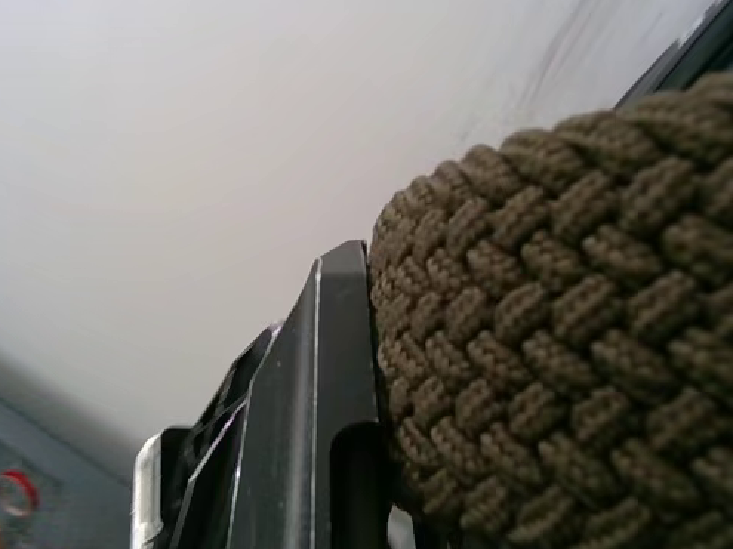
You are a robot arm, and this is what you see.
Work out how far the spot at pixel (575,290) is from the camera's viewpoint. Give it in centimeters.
About 6.4cm
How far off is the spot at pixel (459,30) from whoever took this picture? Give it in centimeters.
About 61.4cm
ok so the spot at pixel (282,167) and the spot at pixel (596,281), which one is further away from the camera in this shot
The spot at pixel (282,167)
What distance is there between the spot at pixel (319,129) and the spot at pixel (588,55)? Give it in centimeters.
About 30.2cm
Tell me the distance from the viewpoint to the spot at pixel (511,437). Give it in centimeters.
About 6.3cm
